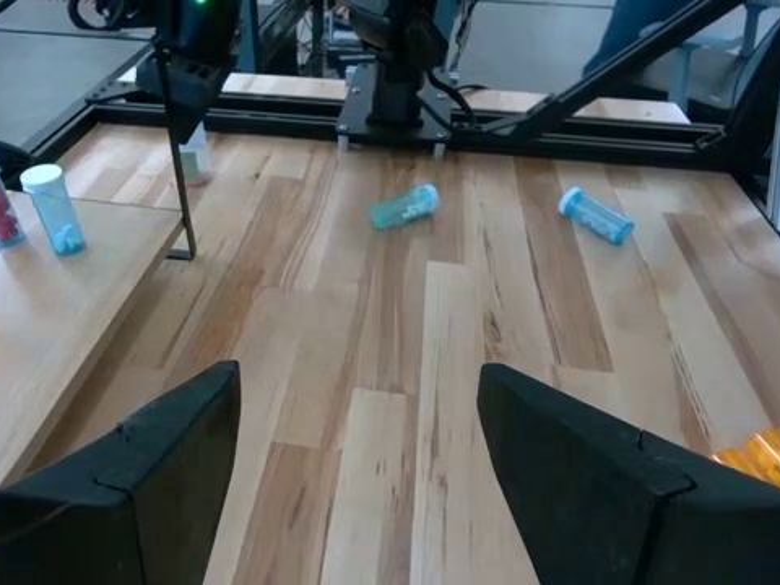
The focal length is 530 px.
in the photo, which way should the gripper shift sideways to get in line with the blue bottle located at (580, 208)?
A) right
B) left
A
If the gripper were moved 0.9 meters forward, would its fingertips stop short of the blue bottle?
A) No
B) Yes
A
